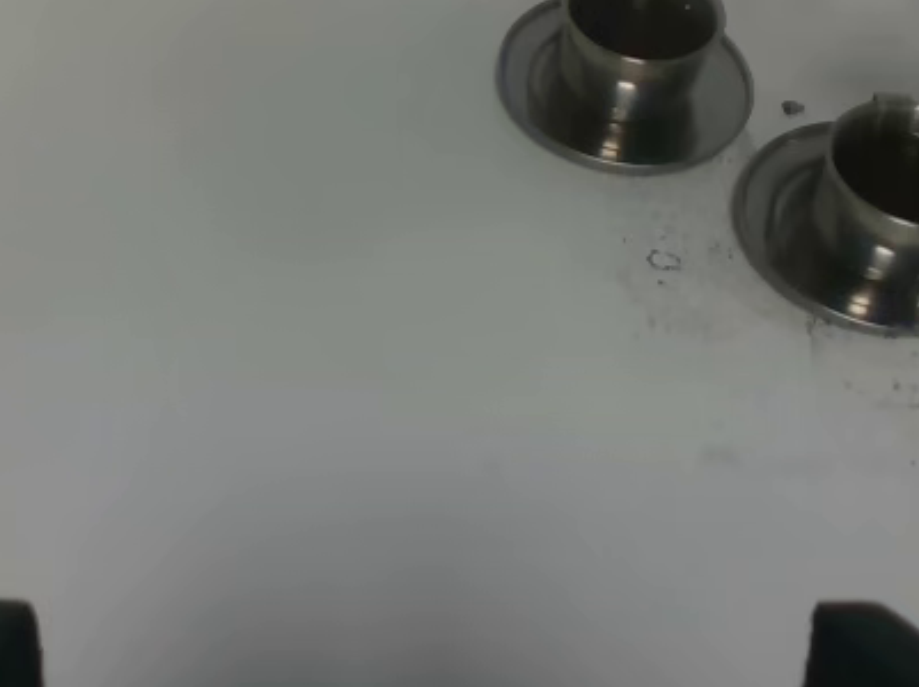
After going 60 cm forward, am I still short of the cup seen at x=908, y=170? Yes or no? No
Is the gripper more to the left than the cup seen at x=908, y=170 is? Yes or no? Yes
